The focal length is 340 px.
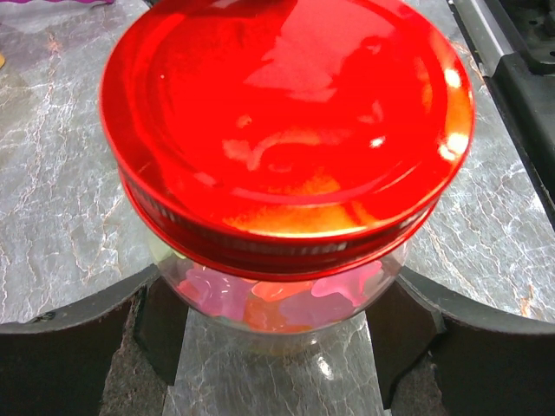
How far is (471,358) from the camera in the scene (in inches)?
2.41

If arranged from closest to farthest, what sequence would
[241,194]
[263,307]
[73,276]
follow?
[241,194], [263,307], [73,276]

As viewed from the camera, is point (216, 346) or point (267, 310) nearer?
point (267, 310)

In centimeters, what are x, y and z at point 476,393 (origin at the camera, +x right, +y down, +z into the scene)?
(3.6, 3.5, 6.3)

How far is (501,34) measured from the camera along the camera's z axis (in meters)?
0.269

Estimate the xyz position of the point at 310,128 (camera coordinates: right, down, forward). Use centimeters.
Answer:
(0.5, -1.3, 5.5)

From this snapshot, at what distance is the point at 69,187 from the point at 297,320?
206mm

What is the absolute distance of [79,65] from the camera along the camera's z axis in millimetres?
299

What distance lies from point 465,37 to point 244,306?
30.2 centimetres

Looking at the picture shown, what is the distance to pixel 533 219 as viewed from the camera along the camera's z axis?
18.2cm

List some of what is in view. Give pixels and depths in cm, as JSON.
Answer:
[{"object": "jar", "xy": [286, 298], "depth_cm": 7.7}]

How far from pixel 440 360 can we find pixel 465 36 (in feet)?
0.961

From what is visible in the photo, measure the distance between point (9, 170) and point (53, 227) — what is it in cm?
7.1

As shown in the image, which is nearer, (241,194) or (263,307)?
(241,194)

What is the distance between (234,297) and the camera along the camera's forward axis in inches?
3.08

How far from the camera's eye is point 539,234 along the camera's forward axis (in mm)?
177

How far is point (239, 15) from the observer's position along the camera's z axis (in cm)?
6.7

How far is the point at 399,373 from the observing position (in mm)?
100
